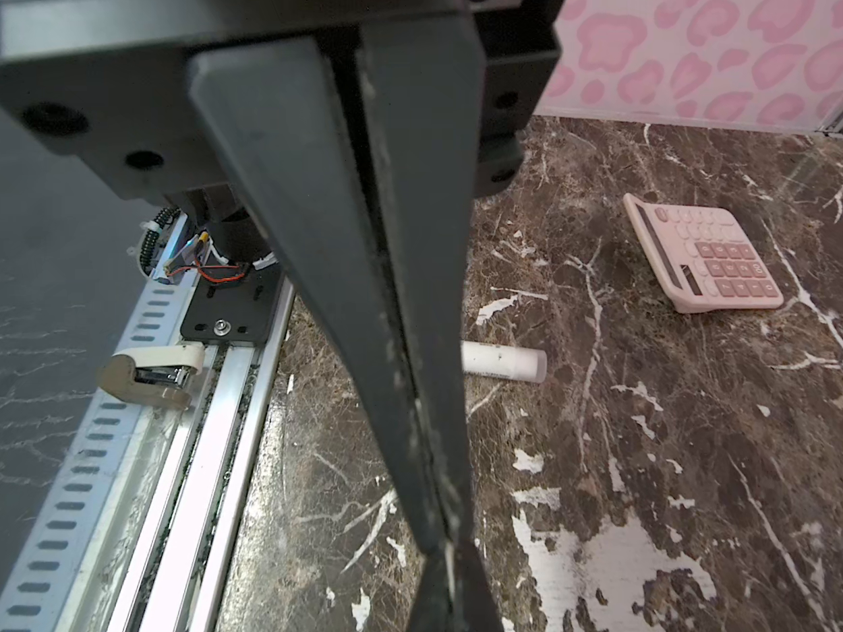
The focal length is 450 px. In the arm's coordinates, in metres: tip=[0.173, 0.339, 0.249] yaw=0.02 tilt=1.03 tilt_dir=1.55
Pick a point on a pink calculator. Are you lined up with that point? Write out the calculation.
Pink calculator: at (711, 272)
Spot straight below the gripper: (444, 534)
Error right in the image ≈ 0.274 m
Error up in the image ≈ 0.228 m
Image right, in the arm's axes = (cos(yaw), sin(yaw)) = (cos(0.02), sin(0.02)) = (1.000, 0.020)
Image up, in the arm's axes = (-sin(yaw), cos(yaw)) = (-0.020, 1.000)
Move = error right * image right + error up * image up = 0.274 * (1.000, 0.020) + 0.228 * (-0.020, 1.000) = (0.269, 0.233) m
New position = tip + move = (0.173, 0.339) + (0.269, 0.233) = (0.442, 0.572) m
Distance to move = sqrt(0.269^2 + 0.233^2) = 0.356 m
Lined up (within 0.02 m)? 0.356 >= 0.02, so no
